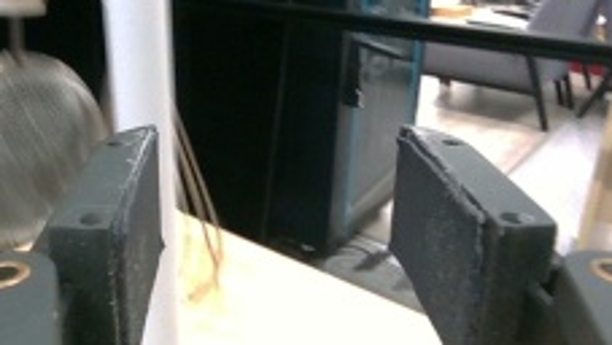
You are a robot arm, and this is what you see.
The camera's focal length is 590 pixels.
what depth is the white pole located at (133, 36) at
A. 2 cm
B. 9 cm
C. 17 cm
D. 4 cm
C. 17 cm
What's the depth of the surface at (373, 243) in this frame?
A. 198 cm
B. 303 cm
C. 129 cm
A. 198 cm
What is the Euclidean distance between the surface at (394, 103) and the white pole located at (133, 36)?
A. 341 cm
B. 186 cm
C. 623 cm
B. 186 cm
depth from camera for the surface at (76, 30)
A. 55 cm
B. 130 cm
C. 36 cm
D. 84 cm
B. 130 cm
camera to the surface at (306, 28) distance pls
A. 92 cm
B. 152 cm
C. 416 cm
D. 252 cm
B. 152 cm
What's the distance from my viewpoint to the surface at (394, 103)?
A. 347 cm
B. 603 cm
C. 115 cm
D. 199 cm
D. 199 cm
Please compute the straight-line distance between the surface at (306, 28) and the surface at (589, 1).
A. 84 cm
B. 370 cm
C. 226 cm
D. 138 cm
C. 226 cm
